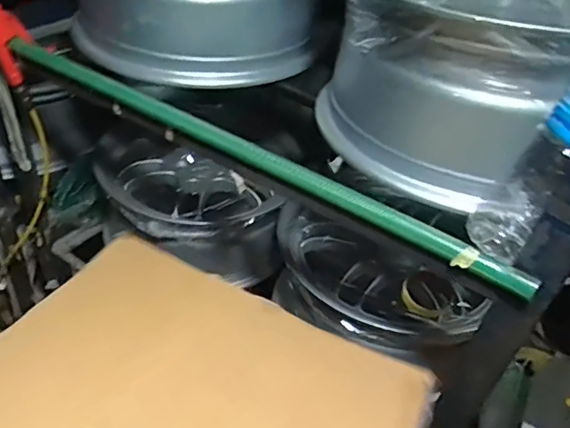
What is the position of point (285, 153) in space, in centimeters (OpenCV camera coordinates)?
(0.1, -15.8, 138.0)

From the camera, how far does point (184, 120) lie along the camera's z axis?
710 mm

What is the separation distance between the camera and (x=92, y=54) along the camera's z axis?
2.921ft

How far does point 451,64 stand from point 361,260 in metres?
0.510

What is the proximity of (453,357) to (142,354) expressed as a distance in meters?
0.556

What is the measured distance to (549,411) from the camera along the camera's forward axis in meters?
1.889

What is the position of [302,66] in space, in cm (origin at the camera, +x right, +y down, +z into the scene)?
(2.9, -25.7, 92.6)

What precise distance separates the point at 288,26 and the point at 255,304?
0.486 metres

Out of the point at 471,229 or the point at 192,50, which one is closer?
the point at 471,229

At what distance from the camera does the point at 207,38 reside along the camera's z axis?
2.722 feet

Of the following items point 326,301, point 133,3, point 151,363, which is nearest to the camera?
point 151,363

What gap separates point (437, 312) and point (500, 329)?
298 millimetres

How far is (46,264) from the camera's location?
1.237 m

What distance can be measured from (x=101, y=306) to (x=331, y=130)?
377 millimetres

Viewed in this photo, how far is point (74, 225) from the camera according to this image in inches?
50.94

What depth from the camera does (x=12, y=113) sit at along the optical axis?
986 millimetres

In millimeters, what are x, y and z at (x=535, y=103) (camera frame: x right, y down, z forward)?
(252, -112, 549)

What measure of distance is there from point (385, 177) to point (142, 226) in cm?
58.7

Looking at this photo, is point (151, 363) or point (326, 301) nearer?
point (151, 363)

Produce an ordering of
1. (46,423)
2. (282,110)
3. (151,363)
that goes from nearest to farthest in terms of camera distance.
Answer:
1. (46,423)
2. (151,363)
3. (282,110)

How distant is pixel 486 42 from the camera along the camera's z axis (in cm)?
51.3

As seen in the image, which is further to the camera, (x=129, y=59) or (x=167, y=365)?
(x=129, y=59)

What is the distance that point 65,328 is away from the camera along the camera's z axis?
54.8 centimetres
